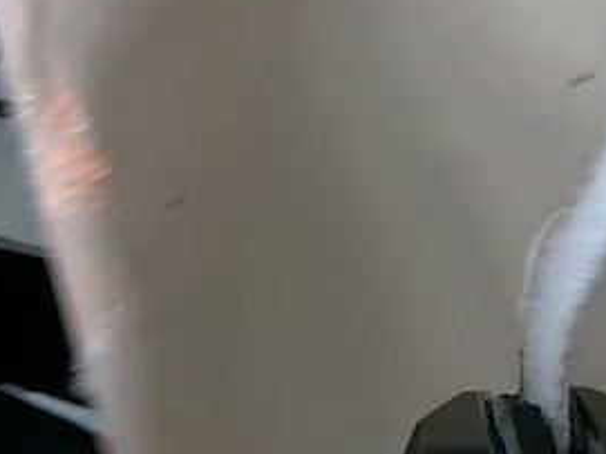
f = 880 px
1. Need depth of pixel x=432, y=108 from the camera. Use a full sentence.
In this image, the depth of pixel x=432, y=108 is roughly 6.6 inches.
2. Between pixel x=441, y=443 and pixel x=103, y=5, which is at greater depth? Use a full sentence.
Of the two, pixel x=441, y=443 and pixel x=103, y=5, the farther is pixel x=103, y=5.
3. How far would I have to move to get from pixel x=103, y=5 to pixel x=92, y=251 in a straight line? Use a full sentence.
Taking depth into account, pixel x=103, y=5 and pixel x=92, y=251 are 3.6 inches apart.
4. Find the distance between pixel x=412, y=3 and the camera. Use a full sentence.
Pixel x=412, y=3 has a depth from the camera of 7.2 inches.
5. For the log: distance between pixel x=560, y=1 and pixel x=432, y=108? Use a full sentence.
Pixel x=432, y=108 lies at a distance from pixel x=560, y=1 of about 1.2 inches.
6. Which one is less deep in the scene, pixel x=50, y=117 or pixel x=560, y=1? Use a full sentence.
From the camera's viewpoint, the closer of pixel x=50, y=117 and pixel x=560, y=1 is pixel x=560, y=1.
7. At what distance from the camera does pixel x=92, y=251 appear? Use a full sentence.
Seen from the camera, pixel x=92, y=251 lies at a depth of 8.5 inches.
